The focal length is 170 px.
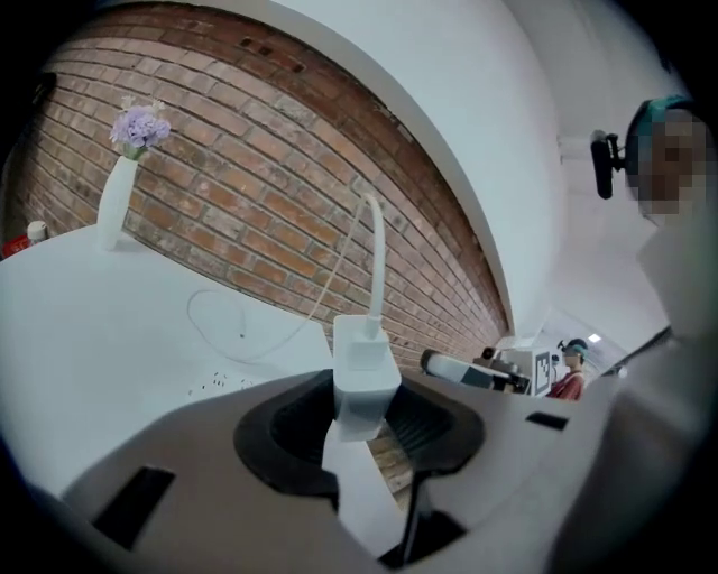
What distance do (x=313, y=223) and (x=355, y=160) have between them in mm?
222

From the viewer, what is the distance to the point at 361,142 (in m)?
0.41

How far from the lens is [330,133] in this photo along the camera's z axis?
1.207 feet

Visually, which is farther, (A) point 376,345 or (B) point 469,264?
(B) point 469,264

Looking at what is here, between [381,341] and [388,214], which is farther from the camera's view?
[388,214]

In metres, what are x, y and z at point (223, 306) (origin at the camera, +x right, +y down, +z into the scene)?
(-0.339, 0.050, 0.358)

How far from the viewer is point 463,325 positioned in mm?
1133

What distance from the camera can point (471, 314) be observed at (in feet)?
3.65

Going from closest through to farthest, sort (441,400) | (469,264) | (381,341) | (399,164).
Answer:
(441,400) → (381,341) → (399,164) → (469,264)

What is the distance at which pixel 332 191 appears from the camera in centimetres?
44.2

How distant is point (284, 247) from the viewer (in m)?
0.46

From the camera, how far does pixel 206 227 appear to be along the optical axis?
1.138 feet

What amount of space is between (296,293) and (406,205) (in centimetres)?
48.0

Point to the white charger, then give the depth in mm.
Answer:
(365, 364), 84 mm

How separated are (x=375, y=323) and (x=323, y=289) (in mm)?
500

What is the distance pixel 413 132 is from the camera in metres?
0.39

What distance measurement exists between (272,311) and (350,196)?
418mm

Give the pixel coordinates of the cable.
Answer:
(376, 252)

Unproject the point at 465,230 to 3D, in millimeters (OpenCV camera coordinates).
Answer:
(507, -271, 715)
